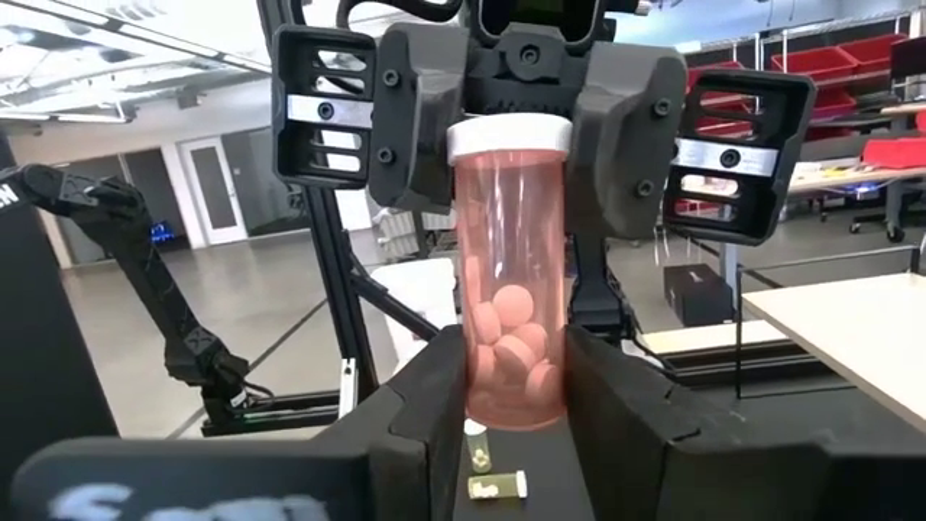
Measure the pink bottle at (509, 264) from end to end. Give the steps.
Real size ≈ 6.5 cm
Edge pixels: (509, 115), (509, 429)
Size in the image = 429 - 115 = 314 px
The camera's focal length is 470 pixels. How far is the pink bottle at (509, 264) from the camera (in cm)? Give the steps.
Distance = focal length · real size / size in the image = 470 · 6.5 / 314 = 9.7 cm
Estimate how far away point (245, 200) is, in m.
4.951
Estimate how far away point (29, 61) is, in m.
4.094
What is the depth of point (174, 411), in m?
2.571
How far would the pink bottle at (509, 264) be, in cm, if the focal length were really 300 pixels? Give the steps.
Distance = focal length · real size / size in the image = 300 · 6.5 / 314 = 6.2 cm
